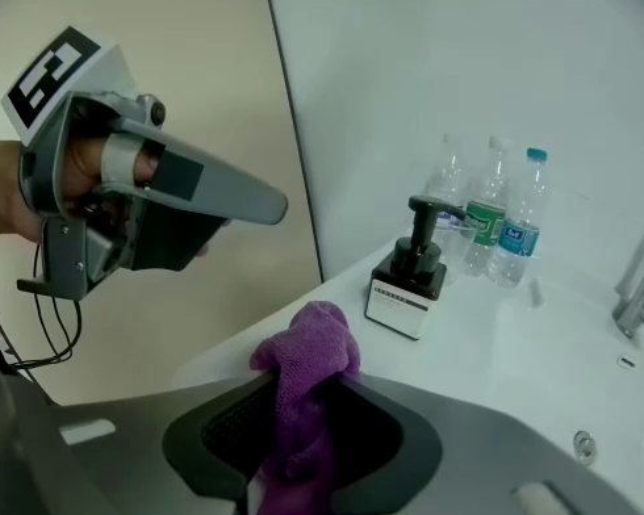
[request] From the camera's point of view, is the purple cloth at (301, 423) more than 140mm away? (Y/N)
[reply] N
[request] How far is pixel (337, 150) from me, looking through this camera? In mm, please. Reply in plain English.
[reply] About 521mm from the camera.
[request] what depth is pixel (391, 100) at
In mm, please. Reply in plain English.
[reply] Around 378mm.
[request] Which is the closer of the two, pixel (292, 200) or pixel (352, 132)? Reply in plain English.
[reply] pixel (352, 132)
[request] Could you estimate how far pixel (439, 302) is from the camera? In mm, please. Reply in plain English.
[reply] Around 254mm.
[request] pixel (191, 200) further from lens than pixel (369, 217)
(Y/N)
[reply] N
